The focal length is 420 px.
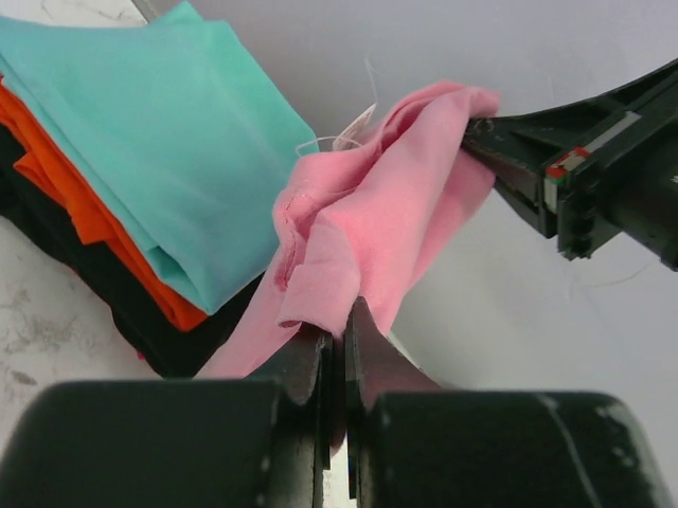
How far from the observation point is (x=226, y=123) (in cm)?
30.9

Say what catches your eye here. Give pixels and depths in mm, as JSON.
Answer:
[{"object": "black t-shirt", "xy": [85, 275], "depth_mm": 260}, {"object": "orange t-shirt", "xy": [63, 181], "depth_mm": 243}]

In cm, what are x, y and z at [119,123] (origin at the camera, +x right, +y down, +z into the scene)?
(-13.6, -8.0, 24.9)

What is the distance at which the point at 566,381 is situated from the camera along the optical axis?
507 mm

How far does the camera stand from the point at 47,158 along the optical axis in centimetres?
24.0

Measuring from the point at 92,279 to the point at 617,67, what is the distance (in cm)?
41.7

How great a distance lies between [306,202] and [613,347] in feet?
1.467

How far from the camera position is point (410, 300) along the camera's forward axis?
1.772ft

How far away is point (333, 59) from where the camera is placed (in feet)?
1.396

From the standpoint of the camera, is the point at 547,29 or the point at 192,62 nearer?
the point at 192,62

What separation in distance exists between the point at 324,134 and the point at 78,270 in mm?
296

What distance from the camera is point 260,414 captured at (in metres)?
0.033

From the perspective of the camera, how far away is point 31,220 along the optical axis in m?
0.255

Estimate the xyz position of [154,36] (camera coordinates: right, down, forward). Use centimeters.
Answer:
(-14.2, -16.3, 30.5)

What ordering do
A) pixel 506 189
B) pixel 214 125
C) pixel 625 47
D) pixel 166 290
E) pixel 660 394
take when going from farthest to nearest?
pixel 660 394 → pixel 625 47 → pixel 214 125 → pixel 166 290 → pixel 506 189

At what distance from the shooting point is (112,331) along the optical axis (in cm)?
28.2

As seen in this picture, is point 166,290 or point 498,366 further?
point 498,366

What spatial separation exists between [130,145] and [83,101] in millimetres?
34
